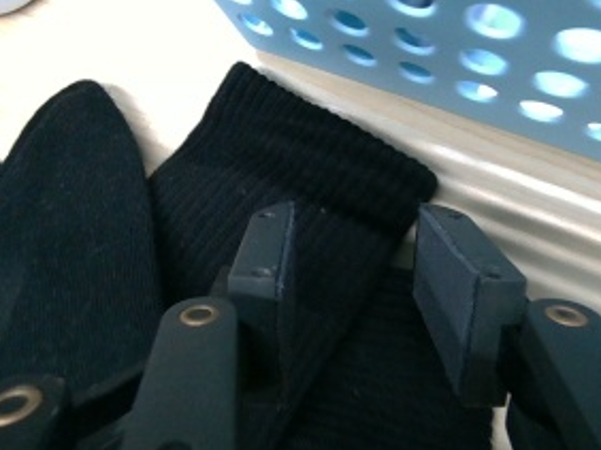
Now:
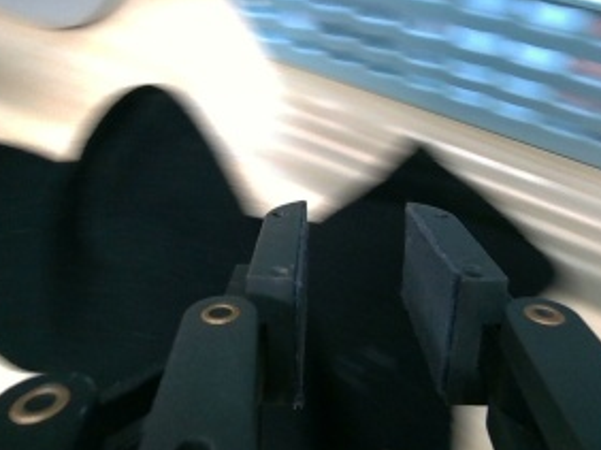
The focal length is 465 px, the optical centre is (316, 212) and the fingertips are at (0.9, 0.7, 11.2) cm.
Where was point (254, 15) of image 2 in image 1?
out of view
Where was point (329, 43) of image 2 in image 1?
[315, 27]
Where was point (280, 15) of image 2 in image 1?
out of view
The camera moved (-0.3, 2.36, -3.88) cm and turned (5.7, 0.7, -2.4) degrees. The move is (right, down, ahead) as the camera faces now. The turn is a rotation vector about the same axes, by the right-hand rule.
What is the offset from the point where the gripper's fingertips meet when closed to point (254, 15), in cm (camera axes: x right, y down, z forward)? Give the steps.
Same point in image 1: out of view, so can't triangulate
Estimated depth ≈ 16.4 cm
Right of the camera = (x - centre x) · depth / focal length = (254 - 316) · 16.4 / 465 = -2.2 cm
Down from the camera = (y - centre y) · depth / focal length = (15 - 212) · 16.4 / 465 = -6.9 cm
Offset = (right, down, depth) - fingertips = (-2.2, -6.9, 16.4) - (0.9, 0.7, 11.2) = (-3.1, -7.6, 5.2) cm
Would closing now pinch that exact spot? no
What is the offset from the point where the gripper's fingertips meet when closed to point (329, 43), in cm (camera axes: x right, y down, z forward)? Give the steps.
Same point in image 1: (315, 27)
Lens distortion: small
With the camera's turn undone = (315, 27) rotated by (-5.7, -0.7, 2.4) degrees = (316, 79)
Parallax in y = 79 - 43 = 36 px
Pixels from centre = 79 - 212 = -133 px
Depth = (focal length · move down - pixels from centre · move ahead) / parallax = (465 · 2.36 - (-133) · (-3.88)) / 36 = (1097.4 - 516.04) / 36 = 581.36 / 36 = 16.1 cm
Right of the camera = (x - centre x) · depth / focal length = (329 - 316) · 16.1 / 465 = 0.5 cm
Down from the camera = (y - centre y) · depth / focal length = (43 - 212) · 16.1 / 465 = -5.9 cm
Offset = (right, down, depth) - fingertips = (0.5, -5.9, 16.1) - (0.9, 0.7, 11.2) = (-0.4, -6.6, 4.9) cm
Would closing now pinch that exact spot? no
